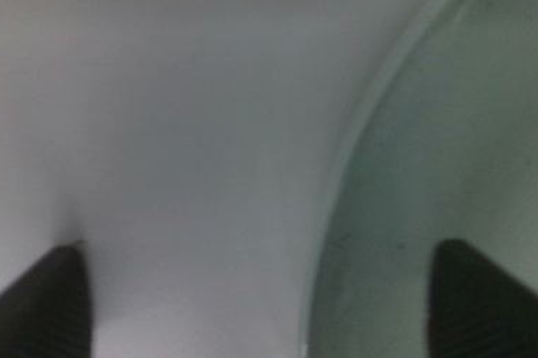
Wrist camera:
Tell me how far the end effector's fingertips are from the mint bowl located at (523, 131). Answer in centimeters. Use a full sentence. Distance from the claw tips to the mint bowl located at (523, 131) is estimated at 5.7 cm.
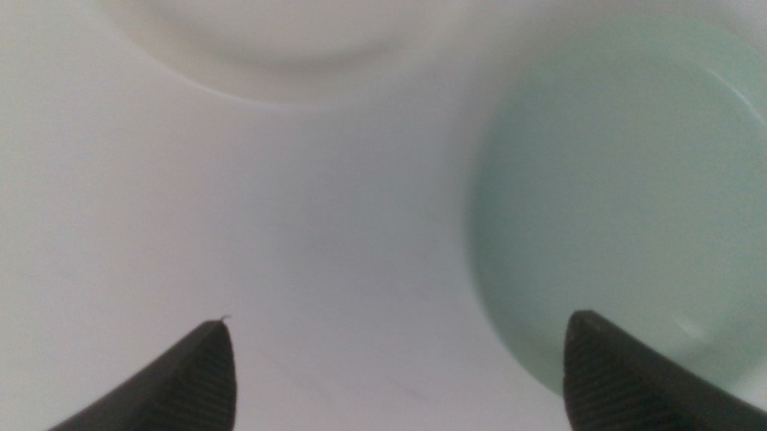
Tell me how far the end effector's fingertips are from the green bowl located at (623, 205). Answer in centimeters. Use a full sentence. Distance from the claw tips to the green bowl located at (623, 205) is estimated at 18.8 cm.
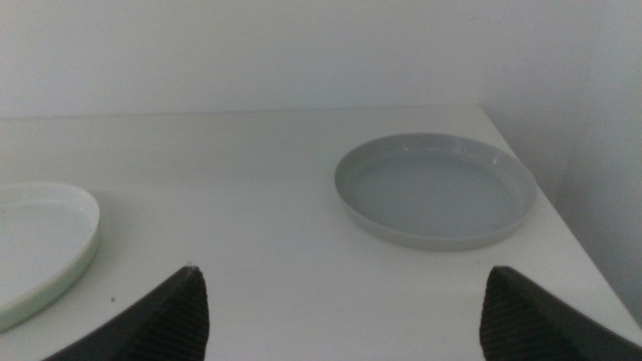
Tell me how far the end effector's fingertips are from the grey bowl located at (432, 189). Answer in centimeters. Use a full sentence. Distance from the claw tips to the grey bowl located at (432, 189) is estimated at 33.9 cm.
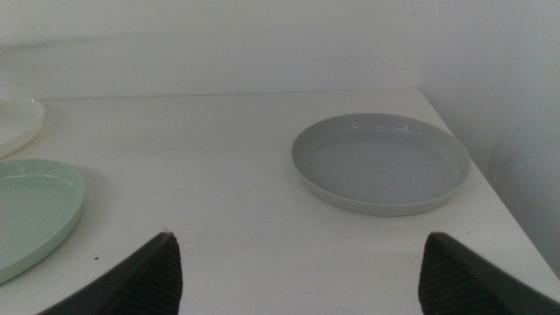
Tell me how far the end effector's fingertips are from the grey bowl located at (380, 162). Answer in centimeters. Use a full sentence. Distance from the claw tips to the grey bowl located at (380, 162) is estimated at 33.8 cm.
